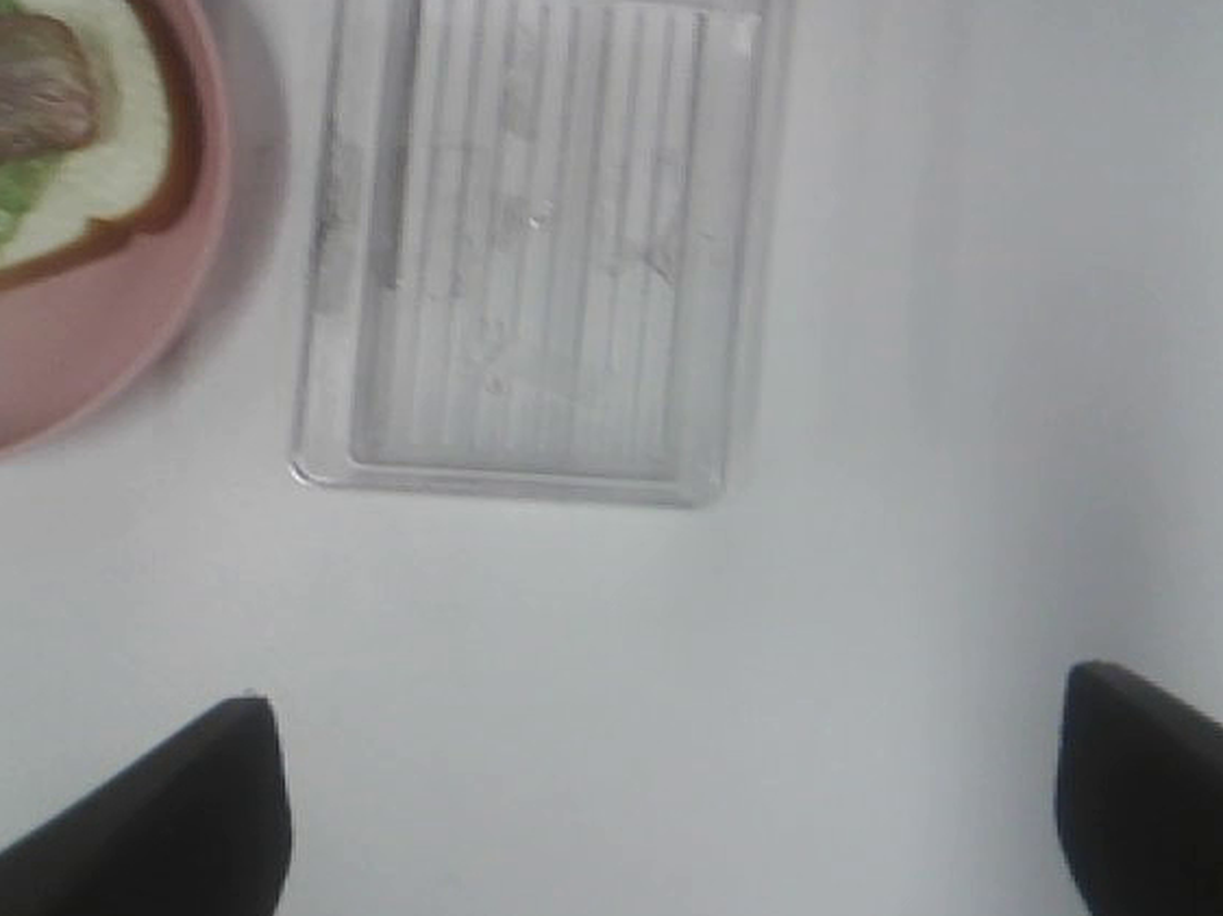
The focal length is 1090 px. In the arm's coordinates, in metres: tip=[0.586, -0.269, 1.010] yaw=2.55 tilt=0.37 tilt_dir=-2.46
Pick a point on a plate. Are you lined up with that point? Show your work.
Plate: at (55, 344)
Going straight down, the gripper lands at: (553, 558)
Error right in the image: about -0.162 m
Error up in the image: about 0.071 m
Image right, in the arm's axes = (cos(yaw), sin(yaw)) = (cos(2.55), sin(2.55)) = (-0.830, 0.558)
Image up, in the arm's axes = (-sin(yaw), cos(yaw)) = (-0.558, -0.830)
Move = error right * image right + error up * image up = -0.162 * (-0.830, 0.558) + 0.071 * (-0.558, -0.830) = (0.095, -0.149) m
Goal = tip + move = (0.586, -0.269) + (0.095, -0.149) = (0.681, -0.418) m
Distance to move = sqrt(0.095^2 + (-0.149)^2) = 0.177 m
Lined up (within 0.02 m)? 0.177 >= 0.02, so no
